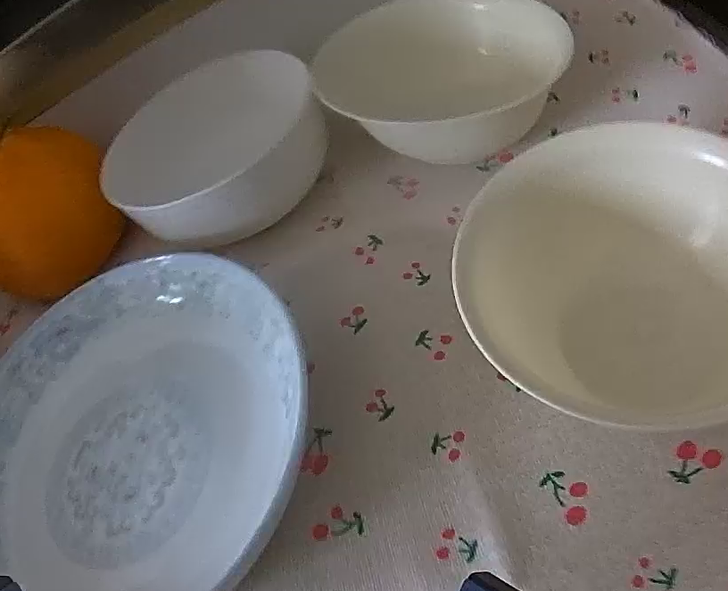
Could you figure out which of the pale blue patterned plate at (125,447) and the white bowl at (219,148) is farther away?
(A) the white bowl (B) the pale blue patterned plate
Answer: (A) the white bowl
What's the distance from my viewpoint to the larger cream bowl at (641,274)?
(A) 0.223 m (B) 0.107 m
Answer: (A) 0.223 m
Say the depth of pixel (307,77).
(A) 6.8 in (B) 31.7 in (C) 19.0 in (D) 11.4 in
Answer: (D) 11.4 in
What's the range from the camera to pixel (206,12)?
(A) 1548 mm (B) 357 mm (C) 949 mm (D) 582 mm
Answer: (B) 357 mm
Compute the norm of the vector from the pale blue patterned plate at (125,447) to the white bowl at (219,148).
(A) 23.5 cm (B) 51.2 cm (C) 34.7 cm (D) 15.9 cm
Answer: (D) 15.9 cm
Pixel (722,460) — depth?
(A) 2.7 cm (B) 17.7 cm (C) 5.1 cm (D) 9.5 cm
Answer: (B) 17.7 cm
